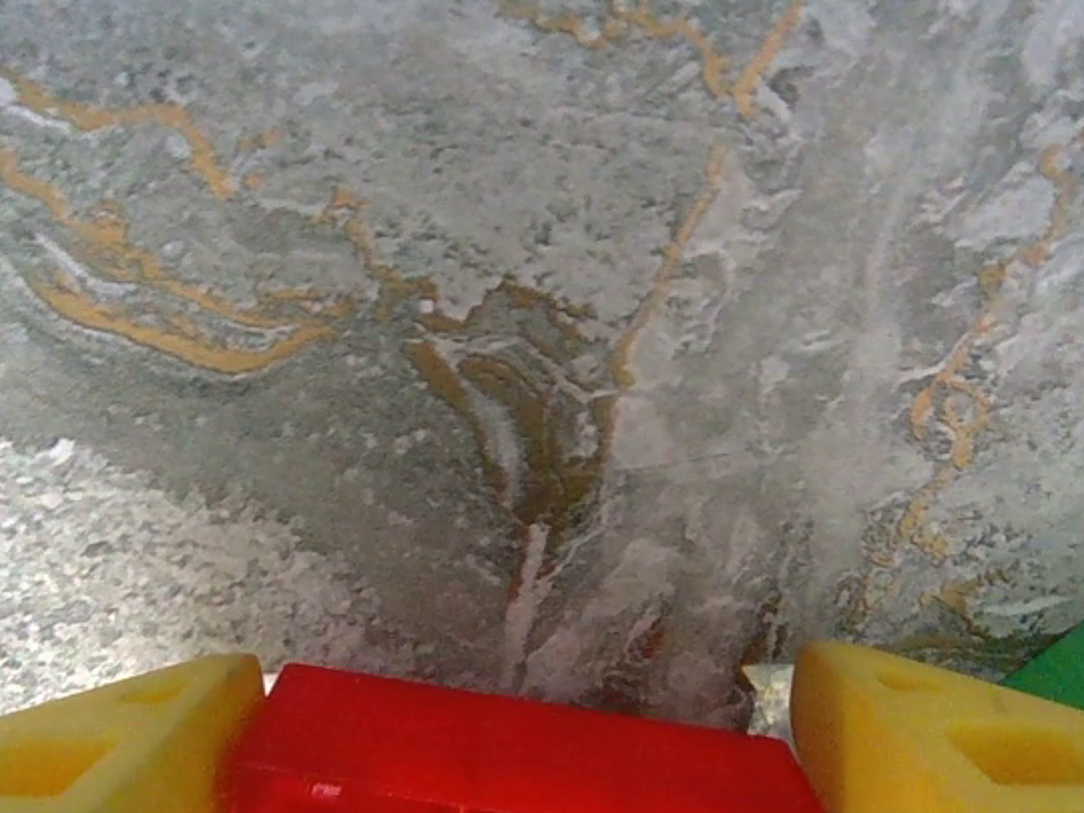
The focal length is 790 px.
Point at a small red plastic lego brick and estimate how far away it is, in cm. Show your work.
Position in the image: (362, 771)
Edges: (229, 767), (797, 767)
Span in the image = 797 - 229 = 568 px
Physical span ≈ 6.3 cm
Depth = focal length * physical span / span in the image = 790 * 6.3 / 568 = 8.8 cm
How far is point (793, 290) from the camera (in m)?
0.091
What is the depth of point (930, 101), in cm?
8.7
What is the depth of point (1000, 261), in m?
0.091
